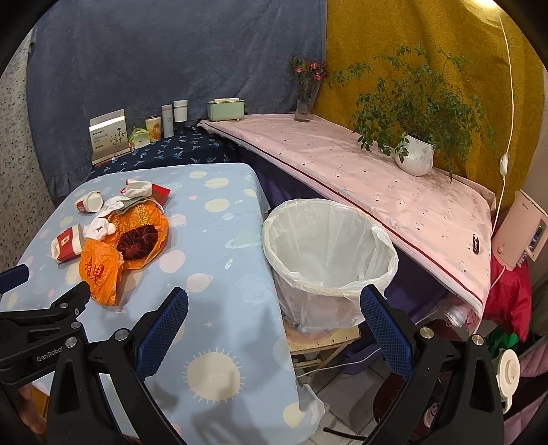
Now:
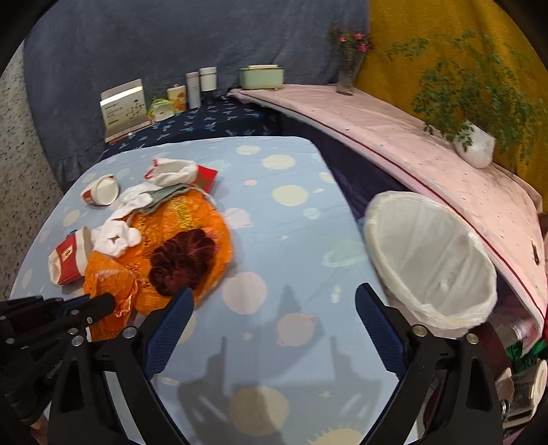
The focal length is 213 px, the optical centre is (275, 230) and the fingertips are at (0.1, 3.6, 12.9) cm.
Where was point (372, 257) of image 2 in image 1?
[262, 243]
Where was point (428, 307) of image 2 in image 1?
[295, 274]
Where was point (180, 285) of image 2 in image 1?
[133, 252]
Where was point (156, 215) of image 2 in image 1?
[126, 216]
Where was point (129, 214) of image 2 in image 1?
[109, 214]
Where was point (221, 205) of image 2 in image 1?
[169, 212]
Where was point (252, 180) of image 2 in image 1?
[194, 195]
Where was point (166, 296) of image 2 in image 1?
[126, 259]
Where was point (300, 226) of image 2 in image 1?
[217, 224]
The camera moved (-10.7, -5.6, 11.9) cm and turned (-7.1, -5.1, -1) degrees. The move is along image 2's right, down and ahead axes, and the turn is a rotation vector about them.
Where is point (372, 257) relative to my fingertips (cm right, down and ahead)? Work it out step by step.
Match in image 1: (262, 243)
Lens distortion: too large to triangulate
Depth ~ 23.8 cm
Right of the camera ~ 11.8 cm
Down from the camera ~ 3.3 cm
From the fingertips = (right, down, depth) - fingertips = (11.8, 3.3, 23.8) - (0.1, 3.6, 12.9) = (11.7, -0.3, 10.9) cm
Between the fingers? no
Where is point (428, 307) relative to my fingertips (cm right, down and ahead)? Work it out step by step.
Match in image 1: (295, 274)
Lens distortion: too large to triangulate
Depth ~ 16.9 cm
Right of the camera ~ 16.0 cm
Down from the camera ~ 8.1 cm
From the fingertips = (right, down, depth) - fingertips = (16.0, 8.1, 16.9) - (0.1, 3.6, 12.9) = (15.9, 4.5, 4.0) cm
Between the fingers? no
